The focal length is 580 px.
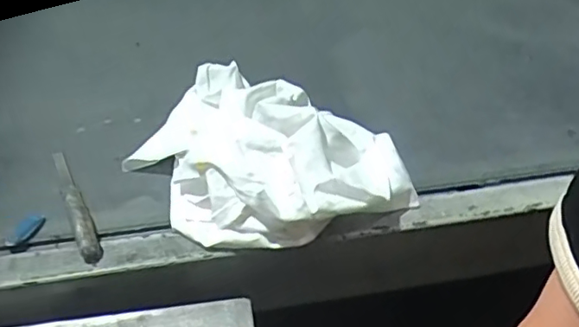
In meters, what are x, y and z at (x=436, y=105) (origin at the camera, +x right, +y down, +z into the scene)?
(0.178, -0.069, 0.704)

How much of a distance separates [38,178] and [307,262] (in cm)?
28.9

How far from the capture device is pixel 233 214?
1.630ft

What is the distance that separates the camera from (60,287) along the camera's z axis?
1.618 feet

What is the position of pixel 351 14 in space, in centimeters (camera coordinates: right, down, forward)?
(10.2, -24.6, 96.3)

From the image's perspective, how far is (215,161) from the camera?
0.518 metres

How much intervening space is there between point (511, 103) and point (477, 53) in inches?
5.03

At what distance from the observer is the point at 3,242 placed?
20.57 inches

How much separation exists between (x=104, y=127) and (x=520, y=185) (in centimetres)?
47.0

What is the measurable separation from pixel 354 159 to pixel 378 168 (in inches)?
0.95

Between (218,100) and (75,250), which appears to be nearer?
(75,250)

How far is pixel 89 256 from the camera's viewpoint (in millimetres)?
493

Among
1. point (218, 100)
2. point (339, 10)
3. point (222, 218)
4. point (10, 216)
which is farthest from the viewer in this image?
point (339, 10)

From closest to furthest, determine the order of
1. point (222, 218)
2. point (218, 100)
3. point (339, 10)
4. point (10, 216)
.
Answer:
point (222, 218) → point (10, 216) → point (218, 100) → point (339, 10)

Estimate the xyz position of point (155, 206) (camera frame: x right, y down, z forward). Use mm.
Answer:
(-128, 41, 562)

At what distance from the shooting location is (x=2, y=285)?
0.476 m

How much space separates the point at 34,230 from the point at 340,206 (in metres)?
0.276

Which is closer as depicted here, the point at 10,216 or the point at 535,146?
the point at 10,216

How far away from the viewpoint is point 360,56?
967 mm

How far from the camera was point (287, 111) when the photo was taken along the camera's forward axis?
1.803ft

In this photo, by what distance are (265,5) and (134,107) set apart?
239 mm

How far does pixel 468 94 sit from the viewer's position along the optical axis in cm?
73.6

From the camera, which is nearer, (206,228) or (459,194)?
(206,228)
